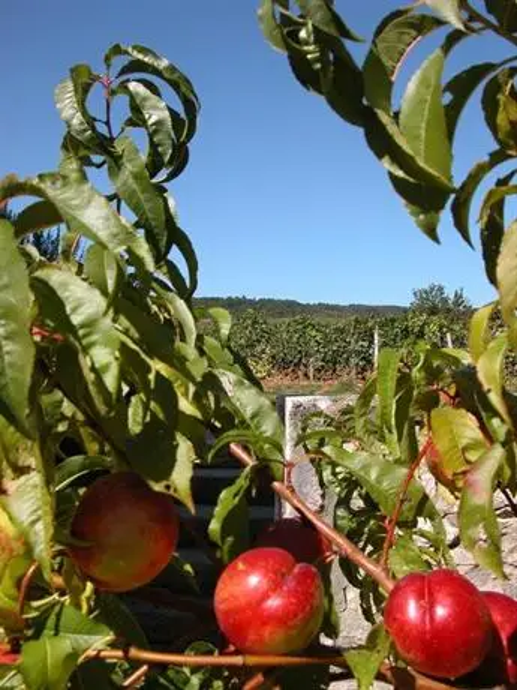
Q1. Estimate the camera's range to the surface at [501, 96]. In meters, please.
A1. 0.691 meters

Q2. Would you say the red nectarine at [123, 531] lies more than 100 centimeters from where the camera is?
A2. No

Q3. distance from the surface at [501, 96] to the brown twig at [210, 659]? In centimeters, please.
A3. 32.9 centimeters

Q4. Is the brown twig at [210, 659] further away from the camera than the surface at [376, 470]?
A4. No

